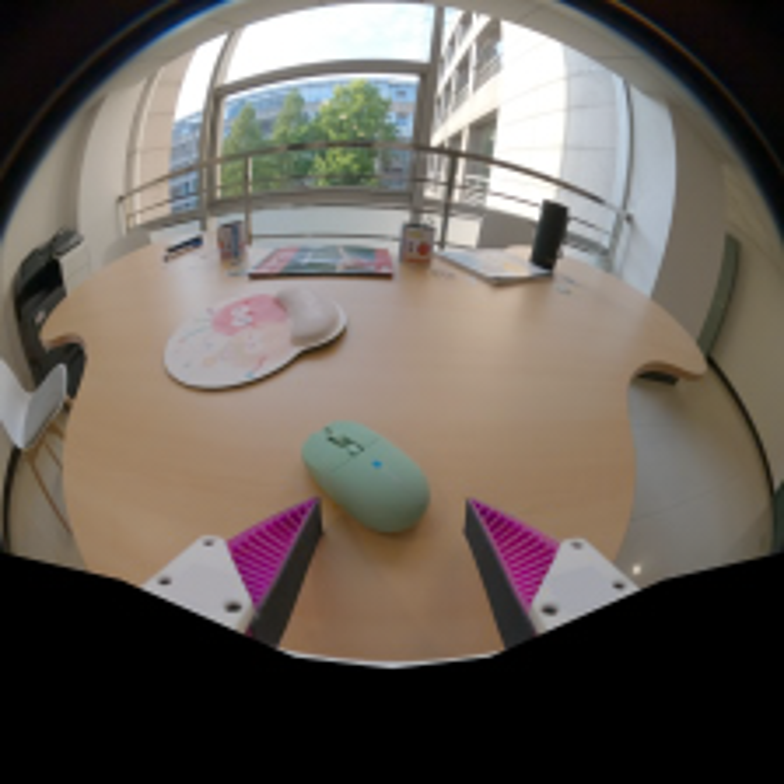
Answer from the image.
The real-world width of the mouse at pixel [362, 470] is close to 5.2 cm.
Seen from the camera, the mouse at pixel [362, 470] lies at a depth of 19.3 cm.
